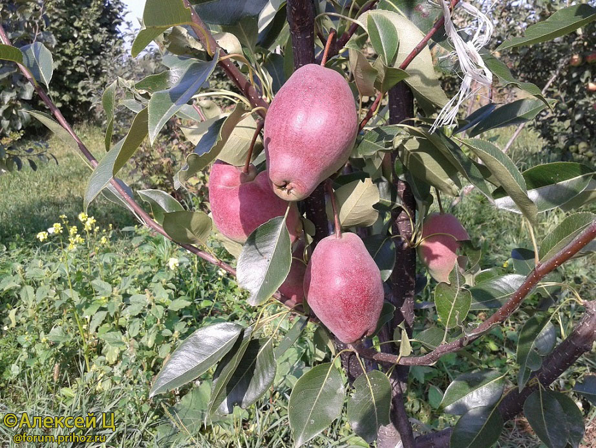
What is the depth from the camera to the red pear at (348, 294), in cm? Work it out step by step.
Edges: (345, 232), (345, 343)
Actual size parallel to the image plane ≈ 13.1 cm
Size in the image = 343 - 232 = 111 px
Focal length ≈ 480 px
Depth = focal length * actual size / size in the image = 480 * 13.1 / 111 = 56.6 cm
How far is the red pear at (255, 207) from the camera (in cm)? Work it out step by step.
Edges: (210, 207), (297, 208)
Actual size parallel to the image plane ≈ 10.8 cm
Size in the image = sqrt((297 - 210)^2 + (208 - 207)^2) = 87 px
Depth = focal length * actual size / size in the image = 480 * 10.8 / 87 = 59.6 cm
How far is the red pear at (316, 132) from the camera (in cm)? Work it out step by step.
Edges: (308, 63), (308, 197)
Actual size parallel to the image plane ≈ 13.0 cm
Size in the image = 197 - 63 = 134 px
Depth = focal length * actual size / size in the image = 480 * 13.0 / 134 = 46.6 cm
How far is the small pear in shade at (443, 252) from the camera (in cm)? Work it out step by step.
Edges: (443, 212), (443, 282)
Actual size parallel to the image plane ≈ 11.8 cm
Size in the image = 282 - 212 = 70 px
Depth = focal length * actual size / size in the image = 480 * 11.8 / 70 = 80.9 cm
